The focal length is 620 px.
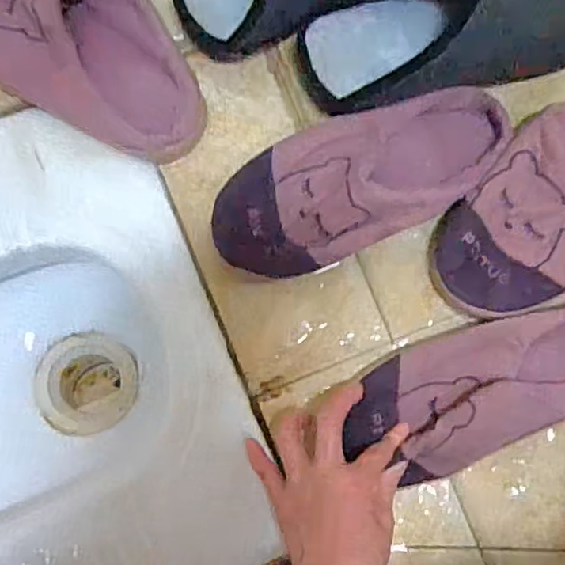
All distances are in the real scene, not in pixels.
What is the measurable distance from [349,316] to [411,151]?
0.140m

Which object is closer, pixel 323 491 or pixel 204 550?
pixel 323 491

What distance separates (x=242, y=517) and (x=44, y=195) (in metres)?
0.307

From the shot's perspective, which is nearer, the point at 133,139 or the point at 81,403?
the point at 133,139

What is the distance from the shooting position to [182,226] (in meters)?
0.520

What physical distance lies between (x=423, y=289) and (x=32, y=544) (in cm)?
38.4

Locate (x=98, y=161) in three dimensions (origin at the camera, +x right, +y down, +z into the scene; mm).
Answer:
(-149, -97, 527)

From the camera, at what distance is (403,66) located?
0.483 meters

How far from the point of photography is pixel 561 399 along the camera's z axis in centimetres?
45.1

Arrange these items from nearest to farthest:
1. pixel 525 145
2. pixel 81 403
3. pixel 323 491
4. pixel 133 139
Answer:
pixel 323 491
pixel 525 145
pixel 133 139
pixel 81 403

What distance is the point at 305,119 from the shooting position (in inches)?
20.79

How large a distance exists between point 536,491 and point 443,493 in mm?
77

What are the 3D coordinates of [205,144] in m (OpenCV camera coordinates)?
(-0.063, -0.113, 0.530)

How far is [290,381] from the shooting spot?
500 millimetres

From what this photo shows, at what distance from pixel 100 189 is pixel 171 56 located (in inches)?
4.75

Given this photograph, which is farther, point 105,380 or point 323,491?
point 105,380

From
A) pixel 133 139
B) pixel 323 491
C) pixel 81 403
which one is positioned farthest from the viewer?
pixel 81 403

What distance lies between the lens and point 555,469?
0.481m

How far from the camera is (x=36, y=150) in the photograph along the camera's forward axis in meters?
0.529

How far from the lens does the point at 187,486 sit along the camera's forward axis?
496mm

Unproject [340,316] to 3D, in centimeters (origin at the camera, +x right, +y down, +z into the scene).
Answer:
(4.8, 2.8, 50.7)

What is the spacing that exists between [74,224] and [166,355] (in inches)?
5.16

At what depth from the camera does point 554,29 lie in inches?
19.85
